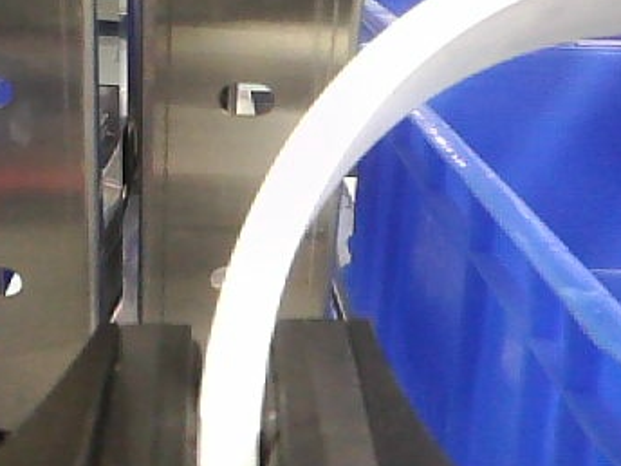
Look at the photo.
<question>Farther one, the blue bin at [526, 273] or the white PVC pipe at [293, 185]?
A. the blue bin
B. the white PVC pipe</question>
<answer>A</answer>
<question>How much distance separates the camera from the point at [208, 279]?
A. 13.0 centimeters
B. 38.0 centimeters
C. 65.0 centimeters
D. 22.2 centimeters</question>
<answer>D</answer>
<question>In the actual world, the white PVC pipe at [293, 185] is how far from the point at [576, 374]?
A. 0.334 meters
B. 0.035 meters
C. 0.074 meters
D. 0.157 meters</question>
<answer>D</answer>
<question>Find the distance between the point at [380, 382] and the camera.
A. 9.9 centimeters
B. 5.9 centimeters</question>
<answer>A</answer>
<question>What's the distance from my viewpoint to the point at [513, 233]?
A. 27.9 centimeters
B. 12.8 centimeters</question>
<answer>A</answer>
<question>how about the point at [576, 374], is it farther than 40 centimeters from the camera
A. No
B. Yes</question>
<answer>A</answer>
